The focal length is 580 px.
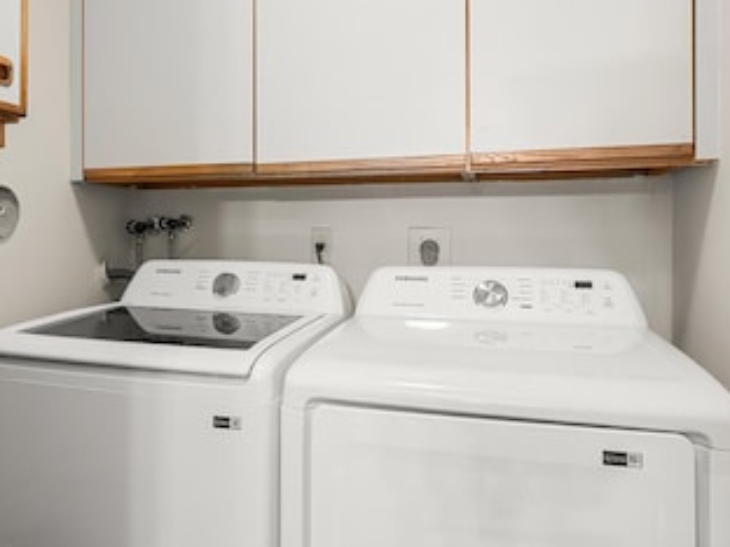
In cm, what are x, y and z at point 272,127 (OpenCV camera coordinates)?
(-27, -42, 159)

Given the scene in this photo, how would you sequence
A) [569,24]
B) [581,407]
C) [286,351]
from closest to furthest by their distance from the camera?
[581,407] → [286,351] → [569,24]

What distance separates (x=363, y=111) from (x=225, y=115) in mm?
404

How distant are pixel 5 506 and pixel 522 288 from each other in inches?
51.0

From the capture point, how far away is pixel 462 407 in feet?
3.39

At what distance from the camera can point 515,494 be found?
1.02 m

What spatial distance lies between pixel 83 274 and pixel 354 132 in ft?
3.26

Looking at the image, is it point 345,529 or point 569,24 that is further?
point 569,24

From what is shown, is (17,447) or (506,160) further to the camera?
(506,160)

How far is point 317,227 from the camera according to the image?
1931 millimetres

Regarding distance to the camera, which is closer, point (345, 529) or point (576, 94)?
point (345, 529)

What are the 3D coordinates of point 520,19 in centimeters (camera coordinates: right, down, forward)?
(37, -63, 143)

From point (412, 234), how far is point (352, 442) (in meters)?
0.94

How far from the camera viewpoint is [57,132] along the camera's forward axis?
5.32 ft

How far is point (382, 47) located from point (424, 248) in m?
0.65

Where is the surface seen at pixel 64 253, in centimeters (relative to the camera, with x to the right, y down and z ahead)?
(-94, -6, 170)

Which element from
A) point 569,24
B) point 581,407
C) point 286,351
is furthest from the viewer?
point 569,24

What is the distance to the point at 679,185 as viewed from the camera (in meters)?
1.71

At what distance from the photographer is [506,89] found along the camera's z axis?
1458 millimetres

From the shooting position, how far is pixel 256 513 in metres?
1.06

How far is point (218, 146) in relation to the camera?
1.62m

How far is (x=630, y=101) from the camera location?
55.4 inches

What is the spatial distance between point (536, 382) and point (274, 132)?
0.96 meters
